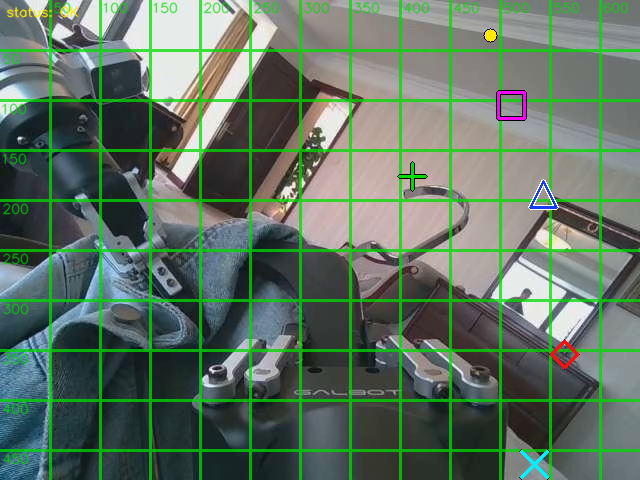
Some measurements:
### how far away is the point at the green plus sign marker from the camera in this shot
It's roughly 3.9 m from the lens.

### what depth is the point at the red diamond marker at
About 2.8 m.

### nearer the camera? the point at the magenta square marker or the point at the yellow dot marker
The point at the yellow dot marker is in front.

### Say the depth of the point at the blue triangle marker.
Depth: 3.2 m.

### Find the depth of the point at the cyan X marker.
That's 1.1 m.

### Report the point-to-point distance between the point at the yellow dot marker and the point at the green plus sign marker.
1.5 m

